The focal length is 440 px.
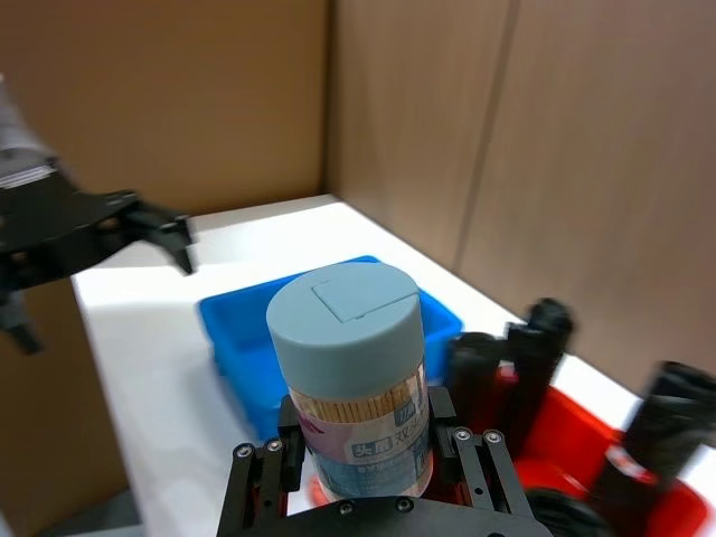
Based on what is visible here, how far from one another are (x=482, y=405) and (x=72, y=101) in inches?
26.75

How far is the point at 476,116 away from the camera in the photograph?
595 millimetres

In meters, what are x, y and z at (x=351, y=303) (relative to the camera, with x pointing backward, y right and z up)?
(-0.127, -0.001, -0.010)

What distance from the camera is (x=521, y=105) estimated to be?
1.761ft

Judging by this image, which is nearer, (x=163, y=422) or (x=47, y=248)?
(x=47, y=248)

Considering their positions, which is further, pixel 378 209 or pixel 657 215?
pixel 378 209

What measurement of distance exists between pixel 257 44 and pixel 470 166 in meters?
0.418

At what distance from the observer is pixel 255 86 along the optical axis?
0.770 meters

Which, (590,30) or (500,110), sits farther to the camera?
(500,110)

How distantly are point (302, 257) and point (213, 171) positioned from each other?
0.827 ft

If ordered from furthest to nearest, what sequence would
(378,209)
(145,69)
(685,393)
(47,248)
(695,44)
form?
(378,209) → (145,69) → (695,44) → (685,393) → (47,248)

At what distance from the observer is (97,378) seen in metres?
0.818

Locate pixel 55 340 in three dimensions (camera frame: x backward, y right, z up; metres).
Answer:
(-0.737, -0.507, -0.120)

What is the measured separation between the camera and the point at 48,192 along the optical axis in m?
0.260

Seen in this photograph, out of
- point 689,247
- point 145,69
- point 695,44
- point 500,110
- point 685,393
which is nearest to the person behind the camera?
point 685,393

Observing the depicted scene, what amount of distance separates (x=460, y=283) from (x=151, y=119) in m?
0.554

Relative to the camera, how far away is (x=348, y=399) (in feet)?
0.391

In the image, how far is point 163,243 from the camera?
265 millimetres

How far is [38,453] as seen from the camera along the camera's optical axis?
820 millimetres

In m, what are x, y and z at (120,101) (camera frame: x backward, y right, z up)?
(-0.660, -0.356, 0.254)

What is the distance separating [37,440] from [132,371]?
529 millimetres

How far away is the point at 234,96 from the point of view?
75.6cm

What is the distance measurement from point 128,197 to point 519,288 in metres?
0.504
